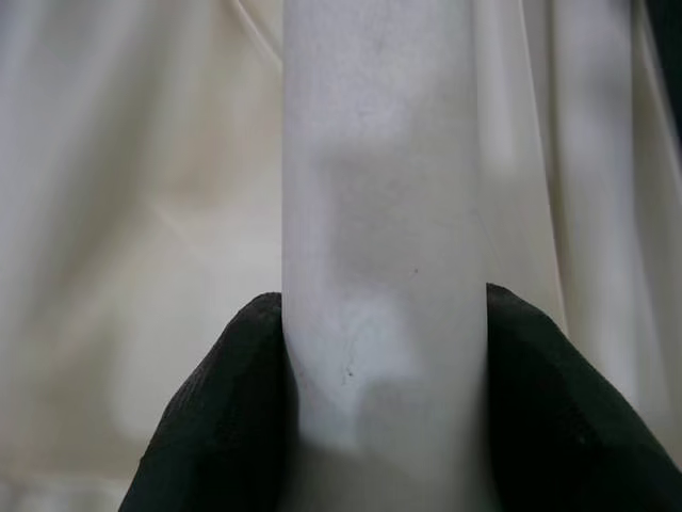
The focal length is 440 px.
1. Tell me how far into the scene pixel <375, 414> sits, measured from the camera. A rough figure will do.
0.07 m.
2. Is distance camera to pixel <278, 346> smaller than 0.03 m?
No.
